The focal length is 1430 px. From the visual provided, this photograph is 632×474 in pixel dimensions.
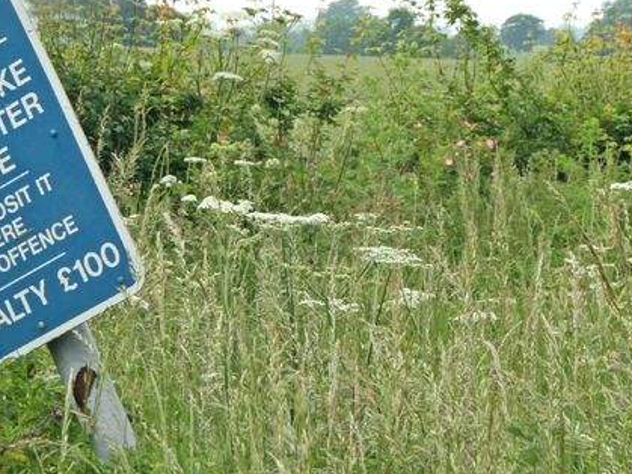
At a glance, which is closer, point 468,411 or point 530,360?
point 468,411

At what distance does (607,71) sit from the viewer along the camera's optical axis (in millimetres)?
11509

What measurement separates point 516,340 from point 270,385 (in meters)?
1.08

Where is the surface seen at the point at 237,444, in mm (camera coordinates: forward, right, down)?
(2940, -161, 424)

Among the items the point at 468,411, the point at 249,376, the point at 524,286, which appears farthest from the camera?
the point at 524,286

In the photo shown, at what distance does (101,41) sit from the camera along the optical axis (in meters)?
8.33

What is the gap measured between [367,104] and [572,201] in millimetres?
2337

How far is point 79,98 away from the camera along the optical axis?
24.5 feet

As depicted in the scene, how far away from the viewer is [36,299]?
3649 millimetres

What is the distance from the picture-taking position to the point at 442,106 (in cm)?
897

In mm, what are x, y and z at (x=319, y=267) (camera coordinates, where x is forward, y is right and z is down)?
(6069, 12, 131)

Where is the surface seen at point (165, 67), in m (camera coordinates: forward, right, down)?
(8.11, -0.86, -0.97)

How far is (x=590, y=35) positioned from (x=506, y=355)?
890cm

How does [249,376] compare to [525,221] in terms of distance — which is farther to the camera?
[525,221]

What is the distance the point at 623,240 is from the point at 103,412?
1840 millimetres

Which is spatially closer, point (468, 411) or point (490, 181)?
point (468, 411)

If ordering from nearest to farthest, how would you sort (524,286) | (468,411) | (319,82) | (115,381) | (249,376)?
(468,411) < (249,376) < (115,381) < (524,286) < (319,82)

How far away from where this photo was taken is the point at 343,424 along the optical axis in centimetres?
297

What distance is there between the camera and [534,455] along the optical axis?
2834 mm

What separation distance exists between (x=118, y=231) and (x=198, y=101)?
4.37 m

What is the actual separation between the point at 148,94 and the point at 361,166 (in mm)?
1211

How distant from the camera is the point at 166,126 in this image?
7.76m

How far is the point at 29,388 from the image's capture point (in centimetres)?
355
